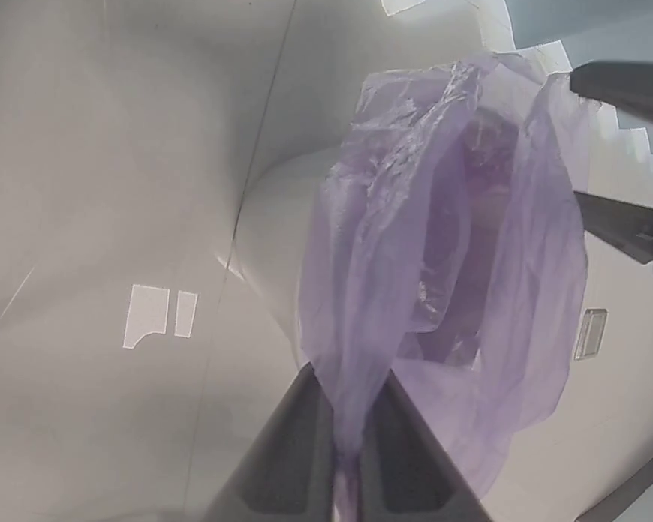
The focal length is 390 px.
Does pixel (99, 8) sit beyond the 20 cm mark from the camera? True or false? True.
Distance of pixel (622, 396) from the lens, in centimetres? The camera is separated from pixel (622, 396) by 95.6 cm.
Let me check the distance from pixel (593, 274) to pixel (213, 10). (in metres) The distance of pixel (593, 274) from pixel (213, 10) is about 0.887 m.
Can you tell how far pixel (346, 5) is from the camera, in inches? The camera sees pixel (346, 5) at a depth of 15.9 in.
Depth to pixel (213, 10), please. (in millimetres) Seen from the camera, pixel (213, 10) lies at a depth of 345 mm.
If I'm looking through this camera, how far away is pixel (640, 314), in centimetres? The range from the camera to pixel (640, 314) is 92.0 cm.
